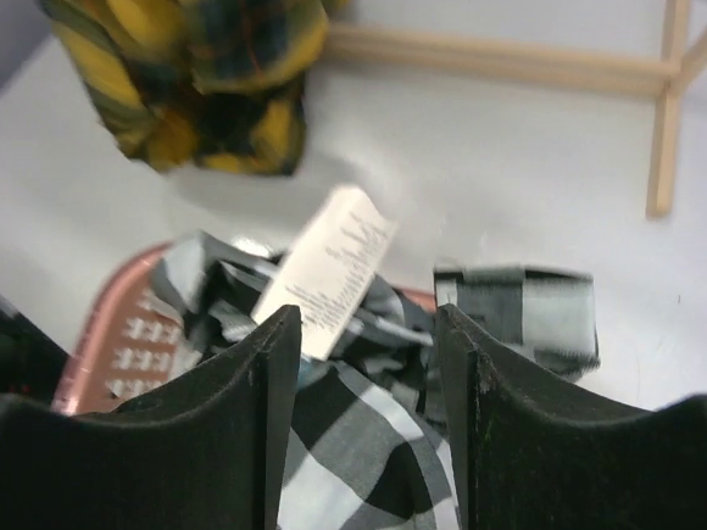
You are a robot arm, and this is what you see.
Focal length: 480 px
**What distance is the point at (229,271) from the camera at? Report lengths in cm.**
It's 27.6 centimetres away.

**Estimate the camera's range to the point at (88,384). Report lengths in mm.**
Estimated at 311 millimetres.

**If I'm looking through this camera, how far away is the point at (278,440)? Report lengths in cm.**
Approximately 11.4 centimetres.

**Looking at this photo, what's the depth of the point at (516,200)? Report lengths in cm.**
47.7 centimetres from the camera.

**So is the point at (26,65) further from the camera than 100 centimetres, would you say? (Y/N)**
N

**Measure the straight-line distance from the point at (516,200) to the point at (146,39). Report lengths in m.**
Best guess: 0.355 metres.

